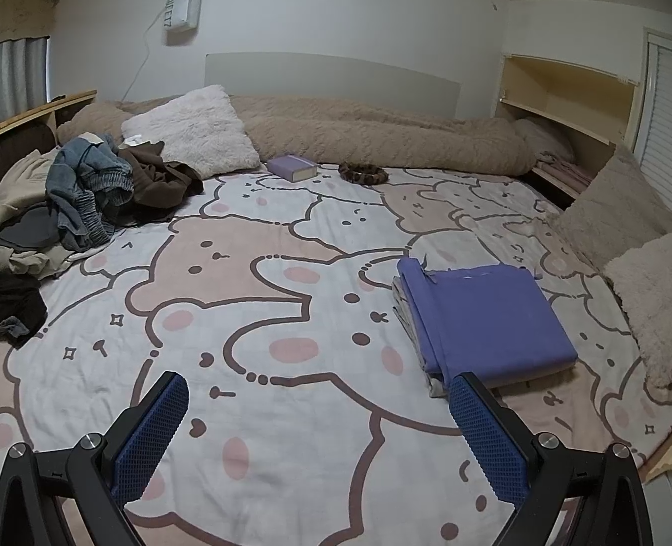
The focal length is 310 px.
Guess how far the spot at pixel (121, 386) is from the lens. 28.9 centimetres
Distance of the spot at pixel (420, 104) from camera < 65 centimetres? no
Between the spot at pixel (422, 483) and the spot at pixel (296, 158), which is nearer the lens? the spot at pixel (422, 483)
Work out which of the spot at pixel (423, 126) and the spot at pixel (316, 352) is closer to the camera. the spot at pixel (316, 352)
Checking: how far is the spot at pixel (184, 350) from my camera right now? 35.4 centimetres
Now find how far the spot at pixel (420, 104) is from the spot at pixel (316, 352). 130.6 centimetres
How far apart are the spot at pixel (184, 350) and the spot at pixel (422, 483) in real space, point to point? 32.3 centimetres
